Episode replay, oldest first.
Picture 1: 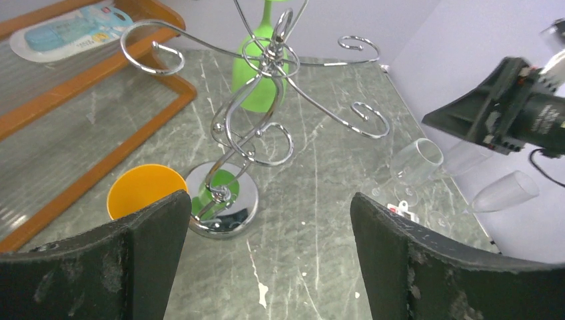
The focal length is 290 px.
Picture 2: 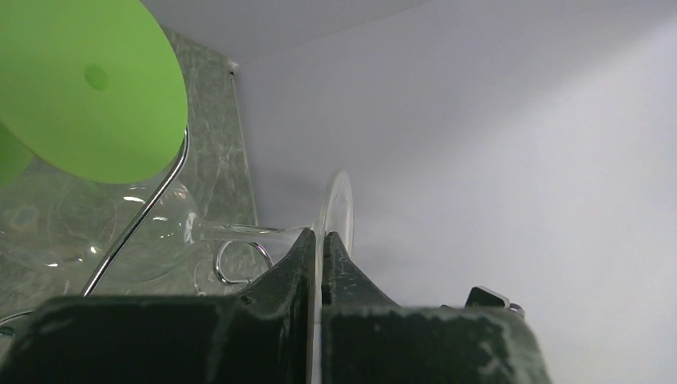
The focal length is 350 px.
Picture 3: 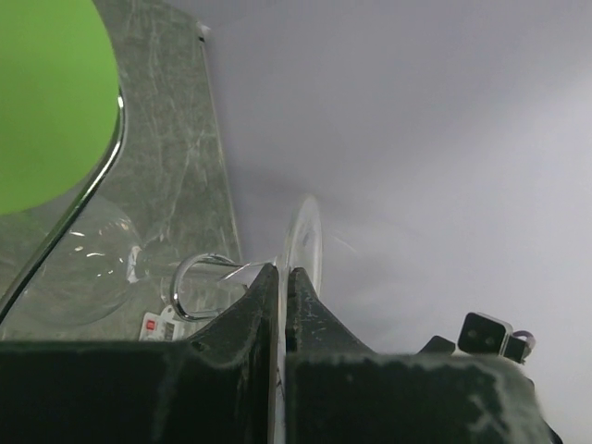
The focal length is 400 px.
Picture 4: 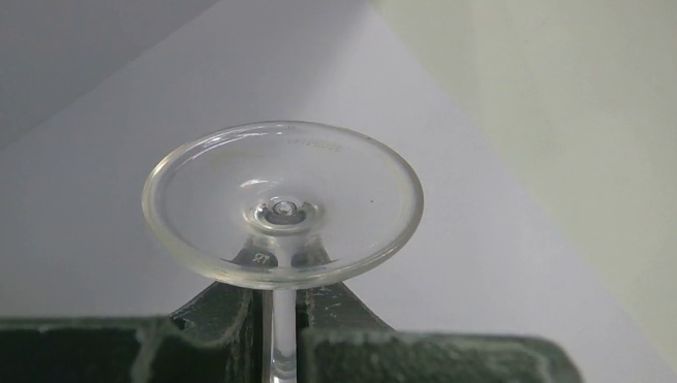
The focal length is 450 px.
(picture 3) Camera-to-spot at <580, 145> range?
The spot at <580, 145> sits about 59.4 cm away.
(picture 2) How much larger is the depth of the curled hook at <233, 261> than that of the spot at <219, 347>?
Just about 65.2 cm.
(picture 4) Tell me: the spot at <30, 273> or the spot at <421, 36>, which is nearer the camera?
The spot at <30, 273>, I think.
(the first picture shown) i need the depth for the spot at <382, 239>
Depth: 10.2 cm.
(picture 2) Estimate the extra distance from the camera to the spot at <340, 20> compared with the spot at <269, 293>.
64.0 cm, approximately.
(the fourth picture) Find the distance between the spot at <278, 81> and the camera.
It's about 69.2 cm away.
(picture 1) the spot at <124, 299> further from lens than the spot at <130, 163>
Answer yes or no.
no
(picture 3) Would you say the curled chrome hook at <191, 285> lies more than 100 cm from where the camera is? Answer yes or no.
no
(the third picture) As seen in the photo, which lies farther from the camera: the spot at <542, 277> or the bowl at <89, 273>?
The spot at <542, 277>, it's more distant.
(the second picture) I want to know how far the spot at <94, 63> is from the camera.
Close to 11.7 cm.
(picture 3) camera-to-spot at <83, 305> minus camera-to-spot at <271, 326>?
The spot at <83, 305> sits 38.2 cm further back.
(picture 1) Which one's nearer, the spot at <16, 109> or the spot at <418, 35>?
The spot at <16, 109> sits closer.
